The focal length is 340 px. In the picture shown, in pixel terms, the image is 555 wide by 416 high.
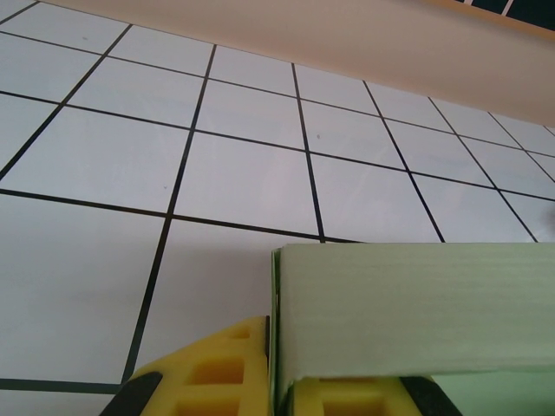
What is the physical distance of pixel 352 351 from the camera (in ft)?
0.199

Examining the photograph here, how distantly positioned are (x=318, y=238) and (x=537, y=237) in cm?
20.9

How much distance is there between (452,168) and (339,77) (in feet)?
0.629

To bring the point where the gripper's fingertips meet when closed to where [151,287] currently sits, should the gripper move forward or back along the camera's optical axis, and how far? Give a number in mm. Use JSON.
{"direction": "forward", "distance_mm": 81}

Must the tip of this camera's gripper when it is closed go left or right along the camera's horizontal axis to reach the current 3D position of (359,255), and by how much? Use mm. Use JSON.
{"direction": "right", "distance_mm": 20}

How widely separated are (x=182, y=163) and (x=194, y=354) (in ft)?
0.646

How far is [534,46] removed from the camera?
0.475 metres

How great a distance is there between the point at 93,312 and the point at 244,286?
0.244 ft

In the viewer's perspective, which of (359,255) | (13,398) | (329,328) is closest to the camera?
(329,328)

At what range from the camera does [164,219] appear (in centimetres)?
20.8

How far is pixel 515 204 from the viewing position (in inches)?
12.88

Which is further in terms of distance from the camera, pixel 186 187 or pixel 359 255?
pixel 186 187

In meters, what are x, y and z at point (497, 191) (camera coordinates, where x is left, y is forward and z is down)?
(-0.219, 0.337, -0.018)

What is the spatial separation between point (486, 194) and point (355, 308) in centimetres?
31.8

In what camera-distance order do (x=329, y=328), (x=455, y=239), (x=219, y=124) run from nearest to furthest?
(x=329, y=328)
(x=455, y=239)
(x=219, y=124)

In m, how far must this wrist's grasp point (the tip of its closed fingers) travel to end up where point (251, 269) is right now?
0.106

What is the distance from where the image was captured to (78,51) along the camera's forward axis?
1.076 feet

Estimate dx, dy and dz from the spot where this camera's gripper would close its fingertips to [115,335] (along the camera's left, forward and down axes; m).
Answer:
(0.074, 0.060, 0.023)

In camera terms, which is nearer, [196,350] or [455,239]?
[196,350]

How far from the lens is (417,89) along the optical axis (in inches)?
19.47

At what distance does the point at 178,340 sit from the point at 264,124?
214mm

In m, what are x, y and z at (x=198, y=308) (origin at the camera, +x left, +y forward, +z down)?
(0.039, 0.173, 0.050)

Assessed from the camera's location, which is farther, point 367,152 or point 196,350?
point 367,152

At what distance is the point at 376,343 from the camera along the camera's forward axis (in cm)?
6.3

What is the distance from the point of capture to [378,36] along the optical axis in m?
0.459

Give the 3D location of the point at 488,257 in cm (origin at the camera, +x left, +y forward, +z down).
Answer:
(-5.6, 8.9, 1.3)

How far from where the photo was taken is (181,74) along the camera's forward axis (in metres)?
0.345
